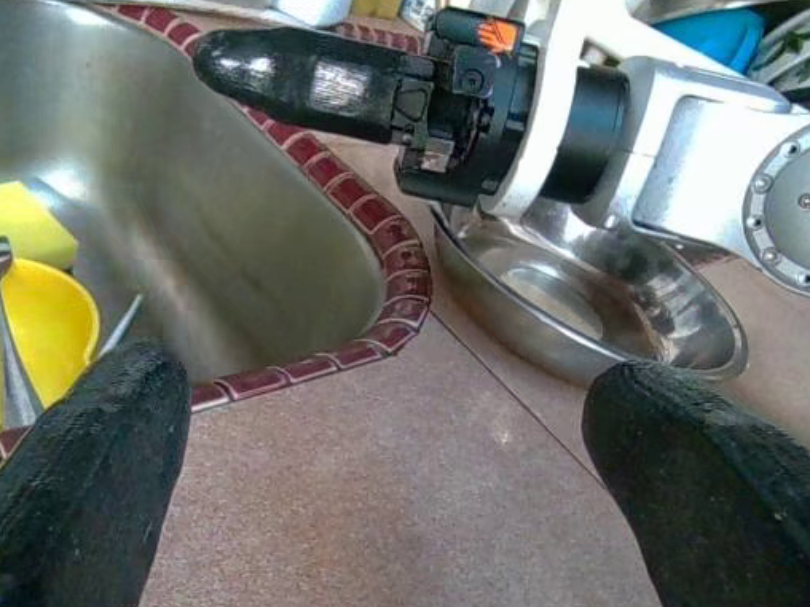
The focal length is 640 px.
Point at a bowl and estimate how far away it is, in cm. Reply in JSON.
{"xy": [576, 297], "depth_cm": 30.2}
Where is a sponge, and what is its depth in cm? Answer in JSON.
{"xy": [2, 209], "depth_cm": 40.0}
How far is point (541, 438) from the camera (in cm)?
21.2
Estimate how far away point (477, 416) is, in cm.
20.9
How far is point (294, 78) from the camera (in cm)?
21.1
